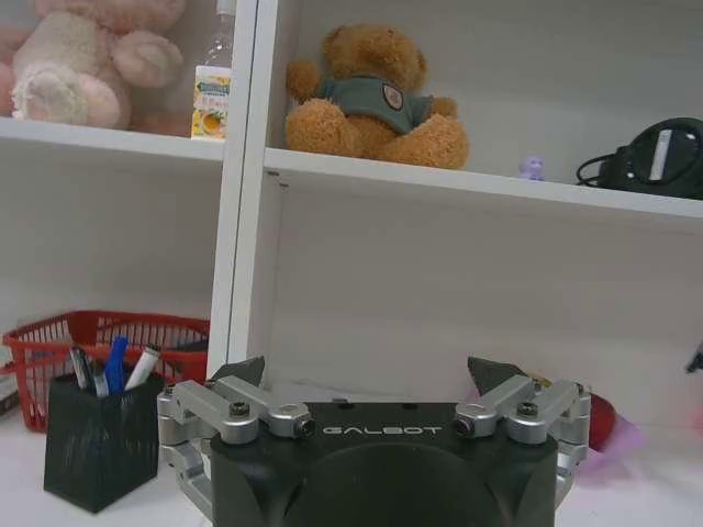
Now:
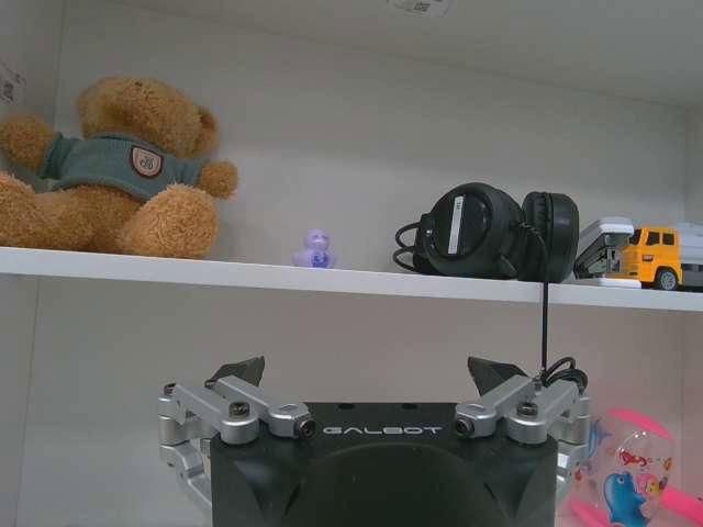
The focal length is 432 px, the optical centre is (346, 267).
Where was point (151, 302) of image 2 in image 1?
[362, 217]
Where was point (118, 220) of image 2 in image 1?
[378, 143]
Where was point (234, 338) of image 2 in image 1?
[427, 250]
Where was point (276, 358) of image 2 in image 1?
[459, 269]
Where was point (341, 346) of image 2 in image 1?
[513, 263]
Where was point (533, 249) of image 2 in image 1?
out of view
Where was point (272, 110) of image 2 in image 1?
[470, 52]
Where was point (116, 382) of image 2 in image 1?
[334, 279]
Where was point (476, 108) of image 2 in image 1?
[659, 46]
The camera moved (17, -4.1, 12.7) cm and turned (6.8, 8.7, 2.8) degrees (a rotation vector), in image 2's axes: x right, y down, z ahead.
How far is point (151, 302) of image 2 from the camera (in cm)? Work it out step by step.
In image 1: (362, 217)
Lens distortion: small
Without the rotation = (362, 217) rotated by (-6.8, -8.7, -2.8) degrees = (295, 269)
Parallax in x = 295 - 151 = 144 px
Pixels from centre = 295 - 346 = -51 px
Depth = (focal length * move right - pixels from centre * move ahead) / parallax = (432 * 17 - (-51) * 12.7) / 144 = (7344 - (-647.7)) / 144 = 7991.7 / 144 = 55.5 cm
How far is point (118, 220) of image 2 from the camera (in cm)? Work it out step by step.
In image 1: (378, 143)
Lens distortion: small
Without the rotation = (378, 143) rotated by (-6.8, -8.7, -2.8) degrees = (308, 197)
Parallax in x = 308 - 118 = 190 px
Pixels from centre = 308 - 346 = -38 px
Depth = (focal length * move right - pixels from centre * move ahead) / parallax = (432 * 17 - (-38) * 12.7) / 190 = (7344 - (-482.6)) / 190 = 7826.6 / 190 = 41.2 cm
